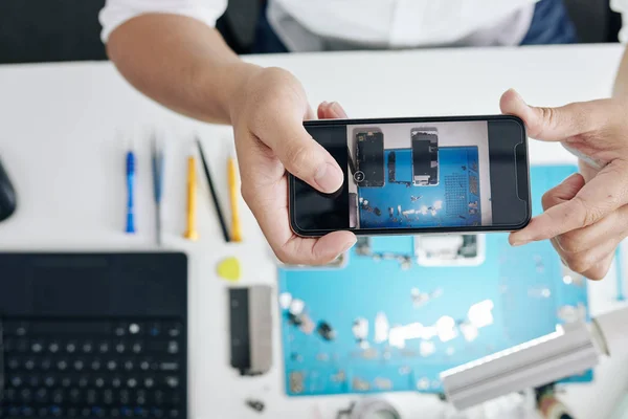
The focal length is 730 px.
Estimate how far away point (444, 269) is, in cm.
78.6
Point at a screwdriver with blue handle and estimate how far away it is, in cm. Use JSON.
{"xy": [157, 183], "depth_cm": 79.7}
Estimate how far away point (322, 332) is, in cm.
79.1
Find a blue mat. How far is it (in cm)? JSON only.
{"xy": [451, 301], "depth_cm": 78.3}
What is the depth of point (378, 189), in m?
0.61
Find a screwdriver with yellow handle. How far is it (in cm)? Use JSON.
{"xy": [233, 198], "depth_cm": 79.9}
